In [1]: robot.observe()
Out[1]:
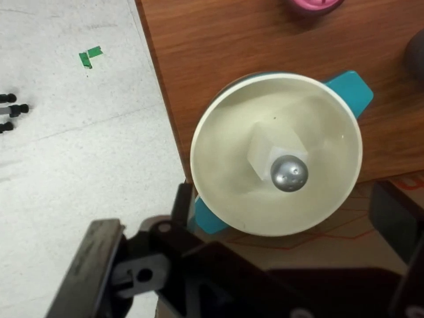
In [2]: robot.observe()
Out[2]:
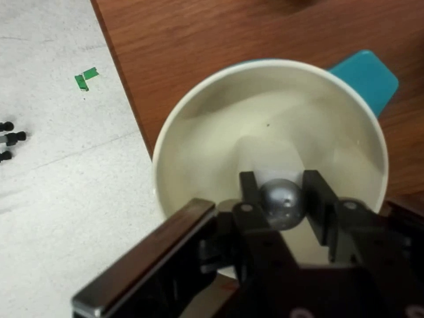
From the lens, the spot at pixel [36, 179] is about 1085mm away.
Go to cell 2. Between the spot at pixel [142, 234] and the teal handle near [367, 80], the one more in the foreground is the teal handle near [367, 80].
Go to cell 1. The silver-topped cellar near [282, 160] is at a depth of 217mm.
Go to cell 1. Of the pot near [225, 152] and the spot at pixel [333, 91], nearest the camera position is the spot at pixel [333, 91].
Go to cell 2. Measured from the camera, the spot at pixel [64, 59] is 971mm away.
